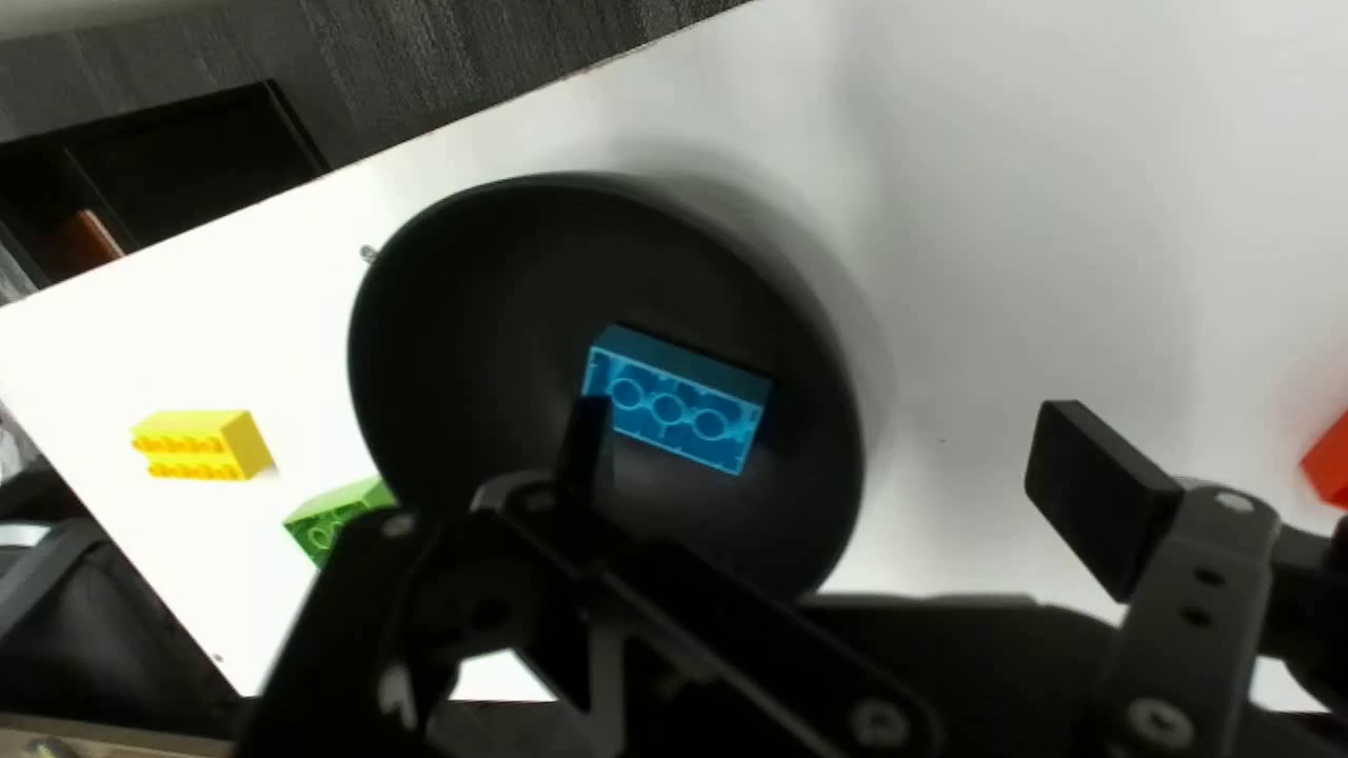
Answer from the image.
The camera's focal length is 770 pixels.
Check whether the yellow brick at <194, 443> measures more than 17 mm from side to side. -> yes
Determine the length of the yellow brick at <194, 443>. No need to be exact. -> about 66 mm
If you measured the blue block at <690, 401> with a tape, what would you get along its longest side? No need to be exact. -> about 63 mm
